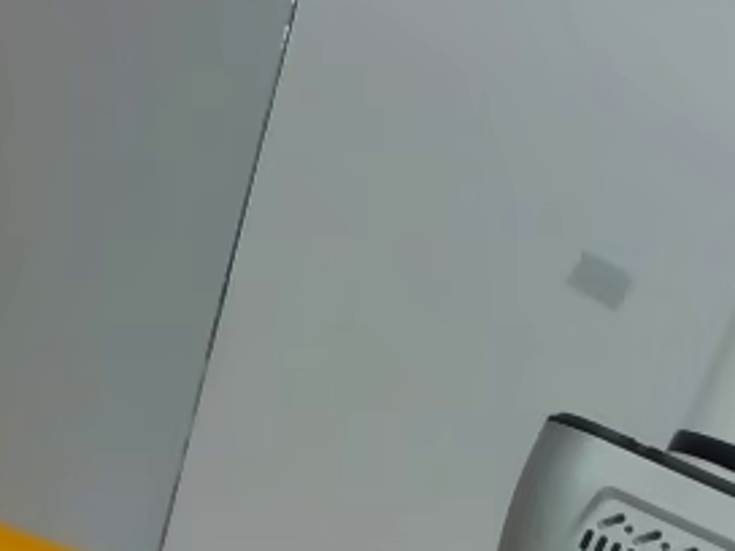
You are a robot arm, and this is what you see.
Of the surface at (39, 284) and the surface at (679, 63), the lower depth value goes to the surface at (39, 284).
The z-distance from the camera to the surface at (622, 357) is 85.6 cm.
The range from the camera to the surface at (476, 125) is 87.6 cm.
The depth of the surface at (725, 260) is 84.5 cm.
